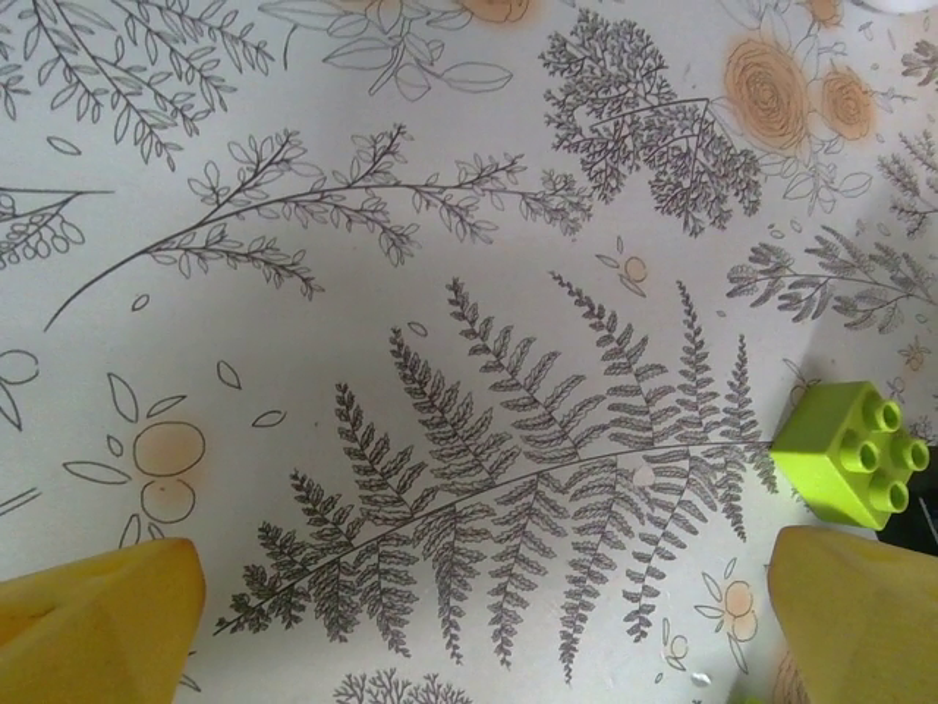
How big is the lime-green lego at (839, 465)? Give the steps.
True size ≈ 3.8 cm
Edge pixels: (805, 500), (898, 407)
Size in pixels = sqrt((898 - 805)^2 + (500 - 407)^2) = 132 px
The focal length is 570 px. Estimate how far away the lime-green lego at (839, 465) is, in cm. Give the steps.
Depth = focal length * true size / size in pixels = 570 * 3.8 / 132 = 16.4 cm
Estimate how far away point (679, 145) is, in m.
0.176
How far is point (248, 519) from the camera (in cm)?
11.7
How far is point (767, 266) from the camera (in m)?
0.185
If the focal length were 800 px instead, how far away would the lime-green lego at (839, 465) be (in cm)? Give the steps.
Depth = focal length * true size / size in pixels = 800 * 3.8 / 132 = 23.0 cm
